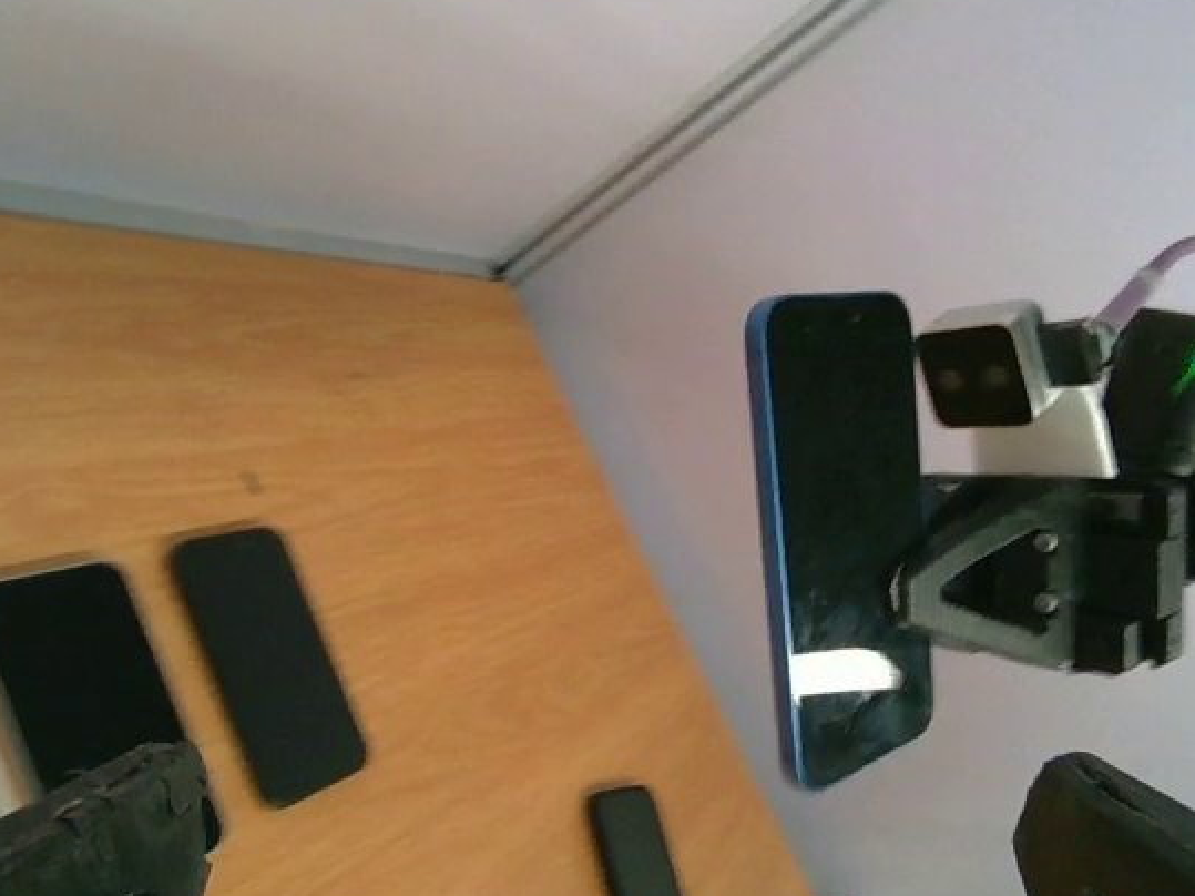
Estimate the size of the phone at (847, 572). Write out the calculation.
True span ≈ 14.0 cm
Edge pixels: (826, 295), (862, 766)
Span in the image = sqrt((862 - 826)^2 + (766 - 295)^2) = 472 px
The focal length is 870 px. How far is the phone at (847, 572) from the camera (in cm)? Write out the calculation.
Depth = focal length * true span / span in the image = 870 * 14.0 / 472 = 25.8 cm
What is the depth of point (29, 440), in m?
0.42
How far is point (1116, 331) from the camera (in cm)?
30.3
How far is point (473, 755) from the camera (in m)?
0.55
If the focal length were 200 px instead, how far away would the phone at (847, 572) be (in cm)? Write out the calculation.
Depth = focal length * true span / span in the image = 200 * 14.0 / 472 = 5.9 cm
